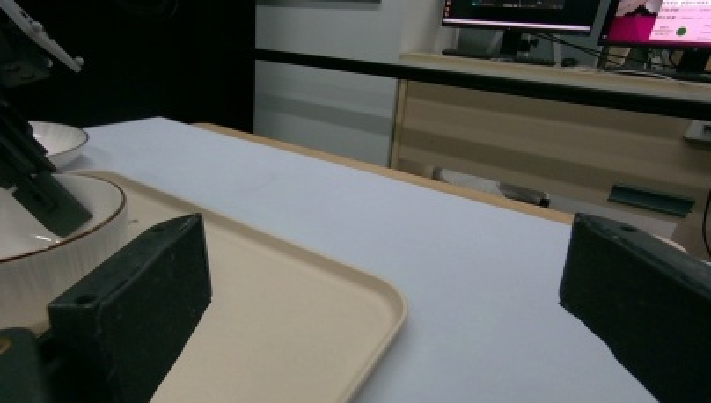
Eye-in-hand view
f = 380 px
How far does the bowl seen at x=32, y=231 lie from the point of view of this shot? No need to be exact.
26cm.
